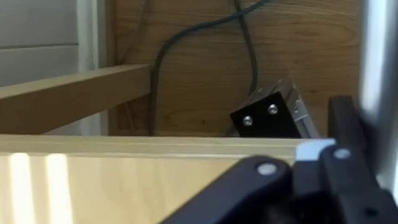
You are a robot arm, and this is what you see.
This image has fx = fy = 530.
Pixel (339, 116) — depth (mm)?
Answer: Somewhere near 147 mm.
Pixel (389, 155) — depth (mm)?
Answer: Somewhere near 145 mm.
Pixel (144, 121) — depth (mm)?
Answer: Somewhere near 1048 mm.
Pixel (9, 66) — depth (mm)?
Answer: Somewhere near 785 mm.
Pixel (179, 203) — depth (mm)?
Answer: Somewhere near 261 mm.
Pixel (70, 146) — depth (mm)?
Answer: Somewhere near 288 mm.
